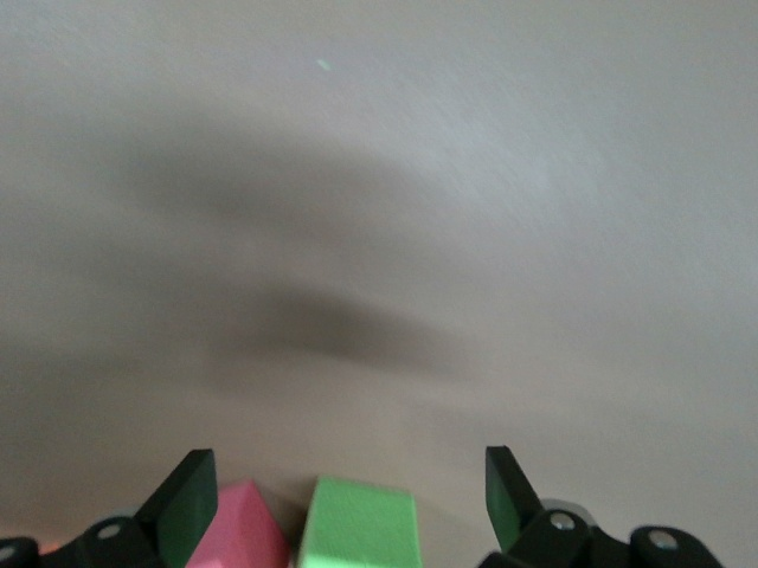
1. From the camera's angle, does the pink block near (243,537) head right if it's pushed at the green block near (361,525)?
yes
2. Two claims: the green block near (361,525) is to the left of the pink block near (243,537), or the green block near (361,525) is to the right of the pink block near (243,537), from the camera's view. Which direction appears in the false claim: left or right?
left
